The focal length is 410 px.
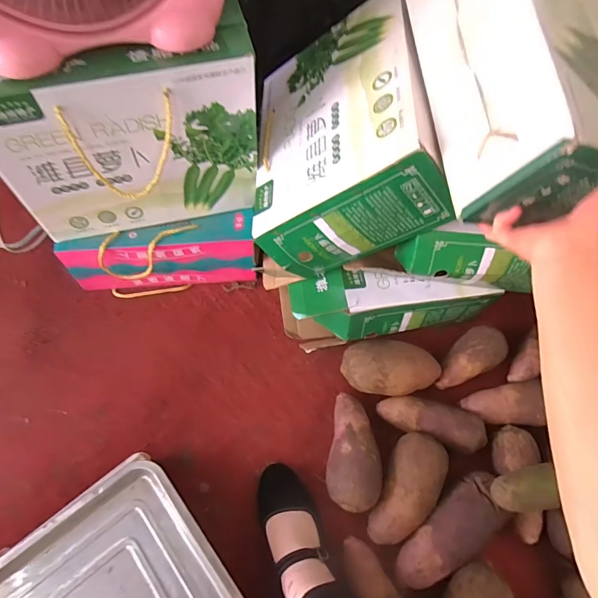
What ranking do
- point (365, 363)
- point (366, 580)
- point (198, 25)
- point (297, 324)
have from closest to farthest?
point (198, 25), point (366, 580), point (365, 363), point (297, 324)

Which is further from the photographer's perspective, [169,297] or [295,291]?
[169,297]

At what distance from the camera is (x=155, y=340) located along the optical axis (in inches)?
29.22

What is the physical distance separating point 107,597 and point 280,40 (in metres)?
0.883

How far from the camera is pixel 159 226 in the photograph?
2.312ft

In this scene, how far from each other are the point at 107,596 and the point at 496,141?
0.679 meters

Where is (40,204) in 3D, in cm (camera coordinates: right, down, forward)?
(-38.5, -14.0, 60.0)

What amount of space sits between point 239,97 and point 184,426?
514mm

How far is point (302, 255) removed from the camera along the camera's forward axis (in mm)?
623

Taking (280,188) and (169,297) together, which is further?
(169,297)

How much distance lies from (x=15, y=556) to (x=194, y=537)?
0.724 feet

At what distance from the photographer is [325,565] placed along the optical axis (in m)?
0.549

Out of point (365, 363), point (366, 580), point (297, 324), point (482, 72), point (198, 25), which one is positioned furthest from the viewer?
point (297, 324)

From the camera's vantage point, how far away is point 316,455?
0.687 m

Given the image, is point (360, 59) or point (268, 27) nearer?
point (360, 59)

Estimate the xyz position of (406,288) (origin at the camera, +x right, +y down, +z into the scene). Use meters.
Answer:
(0.176, -0.016, 0.701)

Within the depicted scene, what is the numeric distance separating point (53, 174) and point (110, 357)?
1.052 feet

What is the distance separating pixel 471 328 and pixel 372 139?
1.370 ft

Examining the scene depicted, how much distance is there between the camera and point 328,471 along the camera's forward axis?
2.091 feet

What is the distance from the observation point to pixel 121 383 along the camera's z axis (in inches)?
27.76

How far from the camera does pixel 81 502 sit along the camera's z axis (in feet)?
1.741

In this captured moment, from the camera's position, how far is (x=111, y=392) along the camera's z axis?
0.696 metres

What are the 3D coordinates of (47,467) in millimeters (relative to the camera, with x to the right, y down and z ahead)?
(-402, 269, 636)
